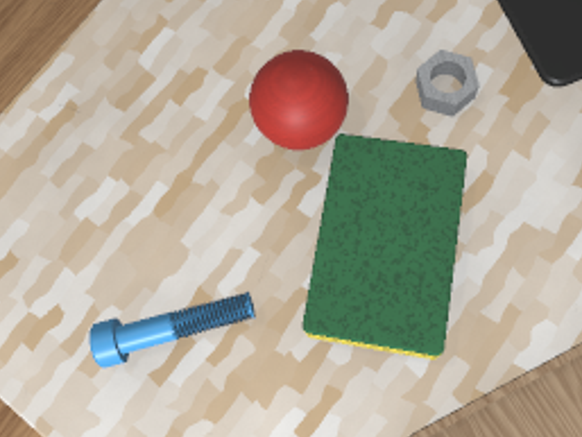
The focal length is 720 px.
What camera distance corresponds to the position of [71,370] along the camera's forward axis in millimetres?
406

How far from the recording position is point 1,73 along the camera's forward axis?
1.208 meters

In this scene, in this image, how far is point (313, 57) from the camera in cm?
38.9

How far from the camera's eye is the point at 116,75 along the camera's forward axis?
455 millimetres

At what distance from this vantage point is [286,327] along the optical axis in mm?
401

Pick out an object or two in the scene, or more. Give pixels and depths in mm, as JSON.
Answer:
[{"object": "ball", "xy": [297, 100], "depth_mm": 379}, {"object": "bolt", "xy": [164, 329], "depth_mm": 387}, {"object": "sponge", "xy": [386, 245], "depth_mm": 381}, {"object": "nut", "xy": [454, 69], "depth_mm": 424}]

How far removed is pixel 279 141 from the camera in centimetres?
39.7
